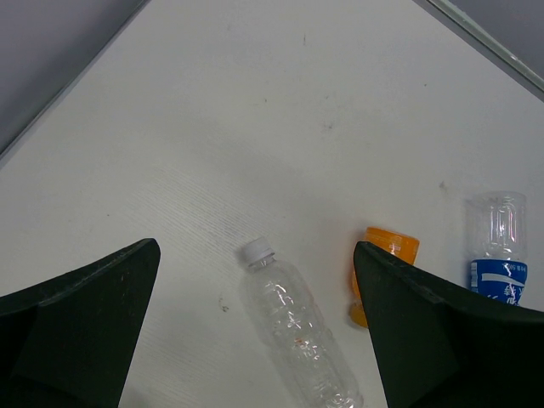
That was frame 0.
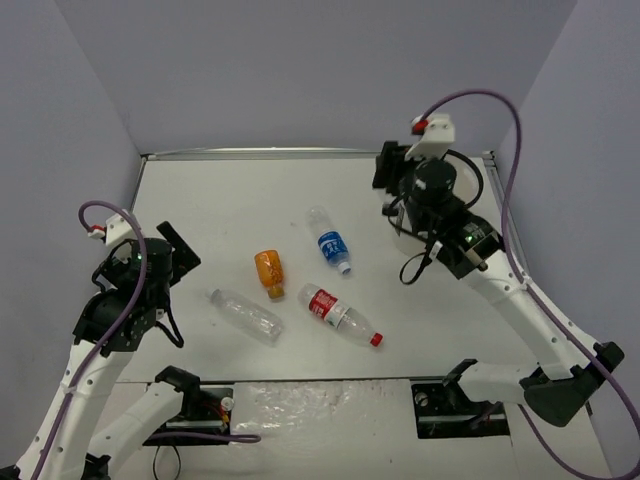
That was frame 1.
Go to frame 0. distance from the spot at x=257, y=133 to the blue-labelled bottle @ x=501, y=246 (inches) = 14
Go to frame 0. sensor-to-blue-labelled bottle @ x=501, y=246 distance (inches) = 17
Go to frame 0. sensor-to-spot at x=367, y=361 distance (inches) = 16
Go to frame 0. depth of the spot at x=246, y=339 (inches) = 15
